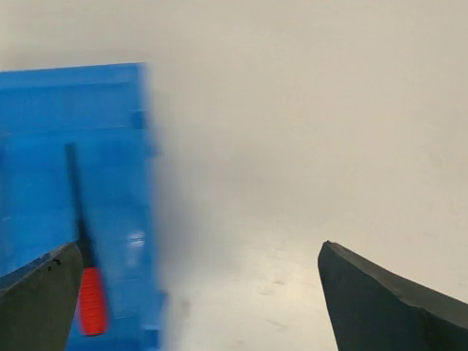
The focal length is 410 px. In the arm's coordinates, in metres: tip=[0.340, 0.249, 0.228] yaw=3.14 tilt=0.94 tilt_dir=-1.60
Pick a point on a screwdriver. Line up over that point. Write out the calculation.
Screwdriver: at (92, 307)
Where the gripper would land: (196, 236)
Offset right in the picture ≈ -0.088 m
Offset up in the picture ≈ -0.058 m
Picture right, in the arm's axes = (cos(yaw), sin(yaw)) = (cos(3.14), sin(3.14)) = (-1.000, 0.002)
Picture up, in the arm's axes = (-sin(yaw), cos(yaw)) = (-0.002, -1.000)
Move = offset right * picture right + offset up * picture up = -0.088 * (-1.000, 0.002) + (-0.058) * (-0.002, -1.000) = (0.088, 0.058) m
Goal = tip + move = (0.340, 0.249) + (0.088, 0.058) = (0.428, 0.307) m
Distance to move = sqrt(0.088^2 + 0.058^2) = 0.105 m
Lined up before the move (within 0.02 m)? 0.105 >= 0.02, so no
